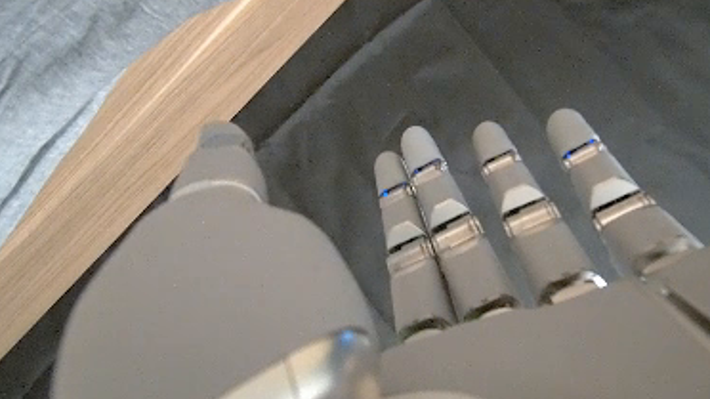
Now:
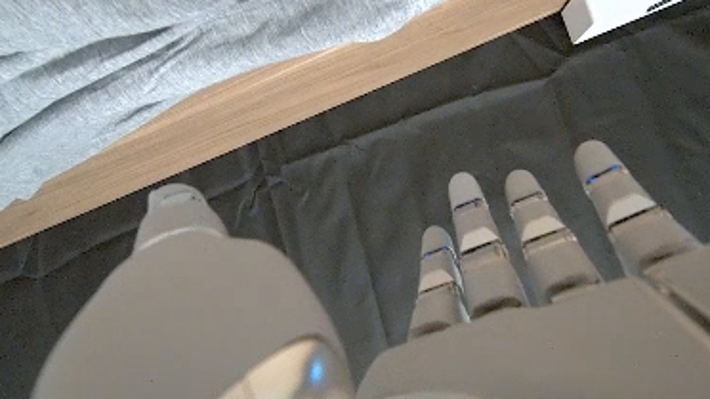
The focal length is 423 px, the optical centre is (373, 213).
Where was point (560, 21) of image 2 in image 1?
out of view
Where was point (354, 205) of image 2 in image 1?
[295, 204]
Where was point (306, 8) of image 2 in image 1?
out of view
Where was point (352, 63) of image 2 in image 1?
[232, 56]
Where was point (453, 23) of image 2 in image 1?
out of view
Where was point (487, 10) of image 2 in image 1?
out of view
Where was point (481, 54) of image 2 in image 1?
out of view
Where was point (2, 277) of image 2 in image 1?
out of view
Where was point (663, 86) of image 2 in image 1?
out of view
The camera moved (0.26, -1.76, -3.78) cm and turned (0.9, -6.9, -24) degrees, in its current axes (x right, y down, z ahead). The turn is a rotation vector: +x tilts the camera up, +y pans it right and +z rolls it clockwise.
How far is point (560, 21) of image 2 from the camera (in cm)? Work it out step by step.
Same point in image 1: out of view, so can't triangulate
Estimated depth ≈ 55.5 cm
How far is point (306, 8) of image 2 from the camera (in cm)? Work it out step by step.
Same point in image 1: out of view, so can't triangulate
Estimated depth ≈ 23.4 cm
